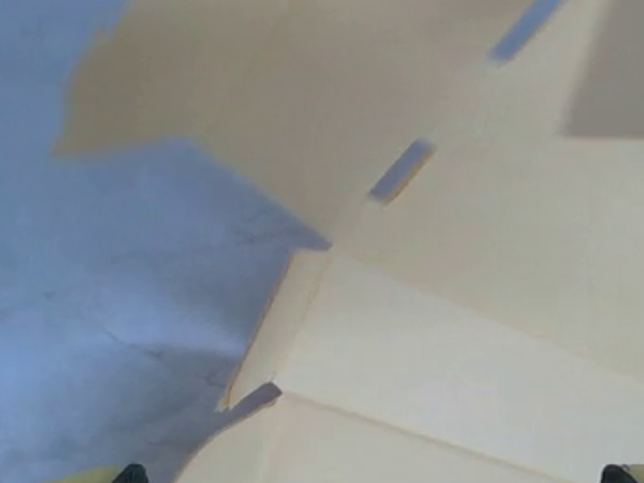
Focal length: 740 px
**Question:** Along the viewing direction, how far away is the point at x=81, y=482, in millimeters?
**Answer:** Somewhere near 86 millimeters.

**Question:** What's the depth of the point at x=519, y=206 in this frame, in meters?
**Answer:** I'd say 0.185 meters.

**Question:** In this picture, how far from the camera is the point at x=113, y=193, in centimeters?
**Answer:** It's about 19.3 centimeters away.

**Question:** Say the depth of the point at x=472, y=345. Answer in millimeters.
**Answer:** That's 213 millimeters.

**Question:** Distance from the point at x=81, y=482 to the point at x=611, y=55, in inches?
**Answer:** My estimate is 4.4 inches.

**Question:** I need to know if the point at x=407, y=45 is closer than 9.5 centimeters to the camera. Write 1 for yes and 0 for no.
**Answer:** 0

